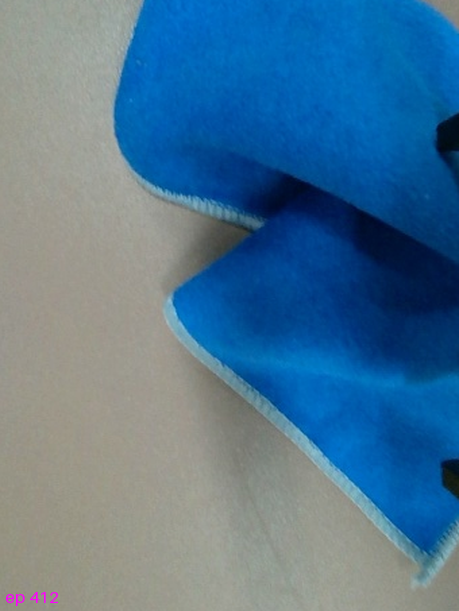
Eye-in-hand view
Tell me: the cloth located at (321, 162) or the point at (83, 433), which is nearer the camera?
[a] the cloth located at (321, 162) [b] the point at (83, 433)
a

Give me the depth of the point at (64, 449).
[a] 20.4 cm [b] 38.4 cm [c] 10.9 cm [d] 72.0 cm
a

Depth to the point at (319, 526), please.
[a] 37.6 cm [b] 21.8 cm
b

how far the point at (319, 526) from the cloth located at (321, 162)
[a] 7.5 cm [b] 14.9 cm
b

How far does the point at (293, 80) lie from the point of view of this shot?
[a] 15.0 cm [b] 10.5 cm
a

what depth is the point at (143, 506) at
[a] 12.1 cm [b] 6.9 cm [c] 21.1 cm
c

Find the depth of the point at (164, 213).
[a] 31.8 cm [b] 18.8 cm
b

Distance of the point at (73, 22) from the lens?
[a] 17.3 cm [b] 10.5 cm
a

